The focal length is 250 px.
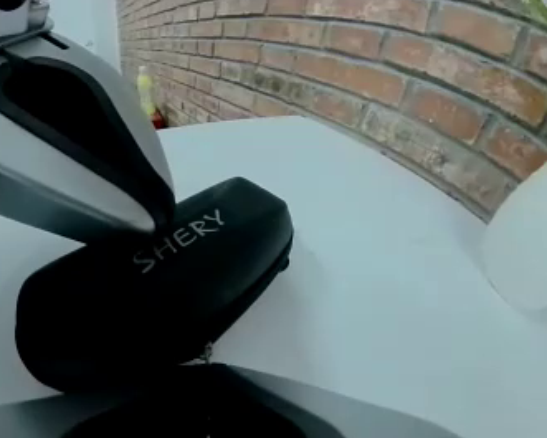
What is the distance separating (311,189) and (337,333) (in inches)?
6.40

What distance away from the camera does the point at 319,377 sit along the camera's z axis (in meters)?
0.12

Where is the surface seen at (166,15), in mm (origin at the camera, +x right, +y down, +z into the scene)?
(-407, -895, 866)

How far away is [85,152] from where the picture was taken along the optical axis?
0.07m

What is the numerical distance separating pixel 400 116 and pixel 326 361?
37.4 centimetres

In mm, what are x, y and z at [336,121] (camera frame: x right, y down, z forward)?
(119, -179, 463)

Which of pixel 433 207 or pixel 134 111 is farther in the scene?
pixel 433 207

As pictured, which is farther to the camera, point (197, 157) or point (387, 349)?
point (197, 157)

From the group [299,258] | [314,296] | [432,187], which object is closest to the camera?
[314,296]

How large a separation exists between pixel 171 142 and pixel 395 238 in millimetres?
287

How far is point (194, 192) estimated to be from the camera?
0.23m

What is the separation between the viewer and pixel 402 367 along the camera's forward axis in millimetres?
133

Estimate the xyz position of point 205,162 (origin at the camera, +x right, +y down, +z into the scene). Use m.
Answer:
(-0.076, -0.066, 0.281)

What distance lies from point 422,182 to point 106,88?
393mm

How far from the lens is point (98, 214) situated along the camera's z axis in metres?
0.07

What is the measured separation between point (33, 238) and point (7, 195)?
0.474ft

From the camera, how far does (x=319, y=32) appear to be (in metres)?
0.42

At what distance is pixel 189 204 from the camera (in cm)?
13.1

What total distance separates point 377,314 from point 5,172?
0.20 metres

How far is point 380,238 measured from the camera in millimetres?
227

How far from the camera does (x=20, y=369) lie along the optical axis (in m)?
0.07

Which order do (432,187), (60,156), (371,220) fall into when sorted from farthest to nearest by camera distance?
(432,187) → (371,220) → (60,156)

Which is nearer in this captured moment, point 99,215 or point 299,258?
point 99,215
